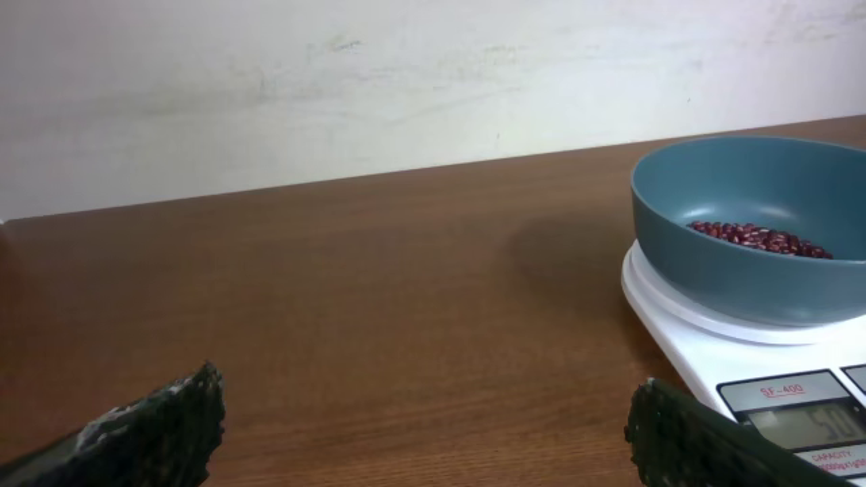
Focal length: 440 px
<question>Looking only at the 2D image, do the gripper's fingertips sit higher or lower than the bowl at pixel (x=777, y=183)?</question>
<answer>The gripper's fingertips are lower in the 2D image.</answer>
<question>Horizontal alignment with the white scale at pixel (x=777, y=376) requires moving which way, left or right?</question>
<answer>Right, I think.</answer>
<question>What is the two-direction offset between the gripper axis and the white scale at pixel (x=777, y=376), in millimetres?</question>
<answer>You'd move 198 mm to the right and 106 mm down.</answer>
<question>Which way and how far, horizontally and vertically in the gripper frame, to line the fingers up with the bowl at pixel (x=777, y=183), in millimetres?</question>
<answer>The alignment correction needed for the bowl at pixel (x=777, y=183) in the tool frame is 263 mm to the right and 32 mm down.</answer>
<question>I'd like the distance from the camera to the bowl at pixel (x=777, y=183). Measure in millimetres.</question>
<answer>Around 333 mm.</answer>
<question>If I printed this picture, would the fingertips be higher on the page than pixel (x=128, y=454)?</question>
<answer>Yes.</answer>
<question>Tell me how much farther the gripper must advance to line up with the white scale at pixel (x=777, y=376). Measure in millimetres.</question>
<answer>121 mm.</answer>
